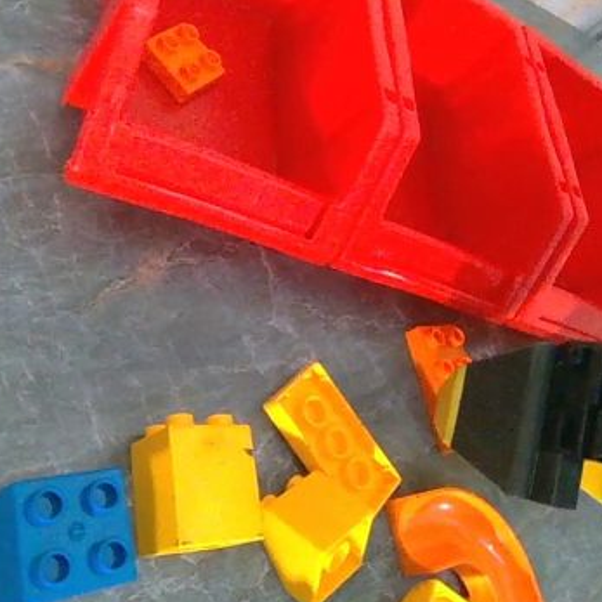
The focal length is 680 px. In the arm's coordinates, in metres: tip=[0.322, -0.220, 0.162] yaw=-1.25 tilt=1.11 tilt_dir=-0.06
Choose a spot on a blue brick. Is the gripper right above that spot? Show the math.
Blue brick: pixel (61, 533)
Where the gripper would land: (9, 596)
Offset right in the picture ≈ 0.009 m
Offset up in the picture ≈ 0.016 m
Picture right, in the arm's axes = (cos(yaw), sin(yaw)) = (cos(-1.25), sin(-1.25)) = (0.315, -0.949)
Picture up, in the arm's axes = (-sin(yaw), cos(yaw)) = (0.949, 0.315)
Move = offset right · picture right + offset up · picture up = 0.009 · (0.315, -0.949) + 0.016 · (0.949, 0.315) = (0.018, -0.004) m
Target = tip + move = (0.322, -0.220) + (0.018, -0.004) = (0.340, -0.224) m
Distance to move = √(0.018² + (-0.004)²) = 0.018 m
Lined up (within 0.02 m)? 0.018 < 0.02, so yes
